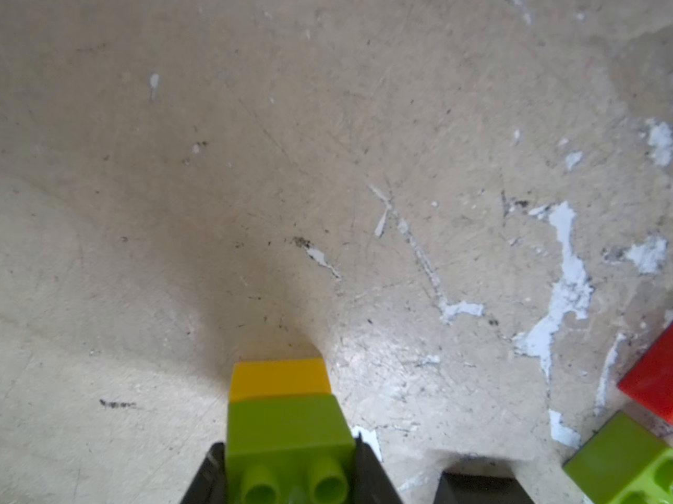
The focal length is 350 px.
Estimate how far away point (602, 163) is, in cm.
11.3
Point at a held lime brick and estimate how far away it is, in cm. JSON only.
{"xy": [288, 500], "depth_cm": 8.4}
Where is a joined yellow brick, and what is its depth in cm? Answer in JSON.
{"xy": [278, 378], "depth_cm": 11.3}
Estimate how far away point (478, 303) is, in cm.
12.2
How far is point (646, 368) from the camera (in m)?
0.127
